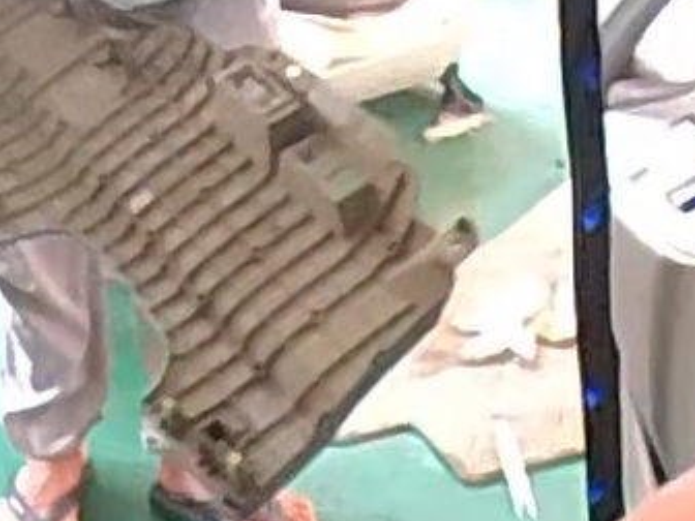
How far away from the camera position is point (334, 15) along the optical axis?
2311 millimetres

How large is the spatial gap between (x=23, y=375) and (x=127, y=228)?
0.599 meters

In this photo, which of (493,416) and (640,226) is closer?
(640,226)

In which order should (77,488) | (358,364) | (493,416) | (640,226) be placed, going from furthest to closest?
(493,416) → (77,488) → (358,364) → (640,226)

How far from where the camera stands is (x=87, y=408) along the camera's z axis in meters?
1.643

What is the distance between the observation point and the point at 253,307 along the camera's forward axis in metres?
1.000

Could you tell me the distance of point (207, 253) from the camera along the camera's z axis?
1032 millimetres

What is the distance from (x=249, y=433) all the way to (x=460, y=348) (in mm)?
1012

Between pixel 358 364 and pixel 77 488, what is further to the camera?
pixel 77 488

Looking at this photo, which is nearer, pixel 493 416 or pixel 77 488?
pixel 77 488

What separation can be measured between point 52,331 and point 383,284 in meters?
0.681

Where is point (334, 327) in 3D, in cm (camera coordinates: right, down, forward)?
(-1.0, 4.5, 97.8)

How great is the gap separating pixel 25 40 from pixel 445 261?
416 millimetres

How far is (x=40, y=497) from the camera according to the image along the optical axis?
1612 mm

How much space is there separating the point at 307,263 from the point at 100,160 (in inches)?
8.10

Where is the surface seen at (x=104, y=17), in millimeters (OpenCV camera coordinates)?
(-194, -195, 1117)

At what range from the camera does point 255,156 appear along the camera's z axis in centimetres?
104.5

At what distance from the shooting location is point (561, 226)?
220.5 cm

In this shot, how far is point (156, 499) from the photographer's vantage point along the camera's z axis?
164.2 centimetres

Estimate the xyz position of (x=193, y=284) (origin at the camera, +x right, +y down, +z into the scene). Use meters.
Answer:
(-0.111, 0.017, 1.021)

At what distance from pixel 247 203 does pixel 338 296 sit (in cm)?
10.8

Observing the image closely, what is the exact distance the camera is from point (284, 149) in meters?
1.032

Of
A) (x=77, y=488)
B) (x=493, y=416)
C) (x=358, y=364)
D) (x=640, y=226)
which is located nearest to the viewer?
(x=640, y=226)
